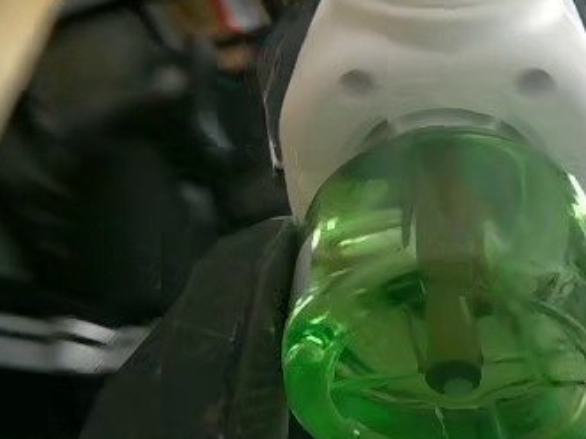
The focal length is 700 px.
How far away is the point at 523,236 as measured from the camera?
0.250 feet

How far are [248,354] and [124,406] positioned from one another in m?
0.012

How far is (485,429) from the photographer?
0.272 ft

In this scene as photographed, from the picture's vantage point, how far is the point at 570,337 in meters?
0.073

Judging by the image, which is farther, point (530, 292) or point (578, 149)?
point (578, 149)

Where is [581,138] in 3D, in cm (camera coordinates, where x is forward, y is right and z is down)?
(9.7, 4.2, -1.2)

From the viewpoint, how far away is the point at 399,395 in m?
0.083

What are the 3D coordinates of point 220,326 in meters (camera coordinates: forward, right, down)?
(0.074, -0.007, 0.011)

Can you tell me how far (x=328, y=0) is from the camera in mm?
101

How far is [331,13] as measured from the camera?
9.9 cm

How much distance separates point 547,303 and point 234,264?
36 mm

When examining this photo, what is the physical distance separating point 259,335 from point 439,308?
20mm

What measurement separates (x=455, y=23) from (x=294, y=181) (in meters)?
0.035

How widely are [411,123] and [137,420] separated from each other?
0.055m

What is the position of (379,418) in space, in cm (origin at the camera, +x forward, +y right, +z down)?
(8.5, 1.1, 2.4)

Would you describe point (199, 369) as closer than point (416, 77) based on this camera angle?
Yes

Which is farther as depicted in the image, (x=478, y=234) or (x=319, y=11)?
(x=319, y=11)

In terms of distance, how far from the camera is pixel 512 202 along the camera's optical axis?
0.264ft

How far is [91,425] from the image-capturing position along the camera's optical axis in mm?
68

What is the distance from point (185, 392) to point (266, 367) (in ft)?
0.041

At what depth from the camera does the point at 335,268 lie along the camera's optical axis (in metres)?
0.079
